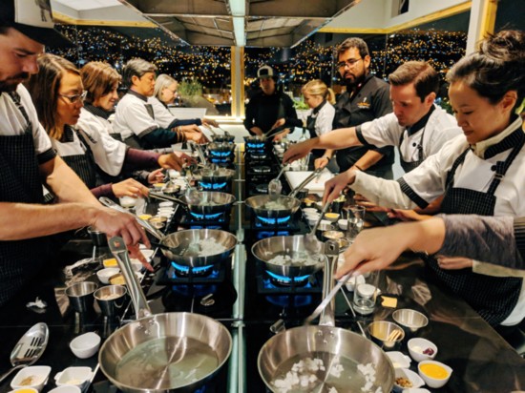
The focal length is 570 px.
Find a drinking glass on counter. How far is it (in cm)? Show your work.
Position in the image: (366, 293)
Edge pixels: (361, 314), (370, 272)
Apparent span = sqrt((370 - 361)^2 + (314 - 272)^2) = 43 px
Physical span: about 11.0 cm
Distance from the camera = focal length * physical span / apparent span = 570 * 11.0 / 43 = 145.8 cm
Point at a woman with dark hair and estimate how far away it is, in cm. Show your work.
Position in the image: (71, 138)
Edge pixels: (38, 60), (116, 196)
Apparent span = sqrt((116 - 38)^2 + (196 - 60)^2) = 157 px
Physical span: about 56.9 cm
Distance from the camera = focal length * physical span / apparent span = 570 * 56.9 / 157 = 206.6 cm
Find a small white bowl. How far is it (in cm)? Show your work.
Position in the image: (431, 379)
Edge pixels: (417, 368), (449, 379)
Apparent span = sqrt((449 - 417)^2 + (379 - 368)^2) = 34 px
Physical span: about 7.1 cm
Distance from the camera = focal length * physical span / apparent span = 570 * 7.1 / 34 = 119.0 cm
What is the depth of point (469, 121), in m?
1.591
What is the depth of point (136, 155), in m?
2.610
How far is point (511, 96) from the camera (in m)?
1.546
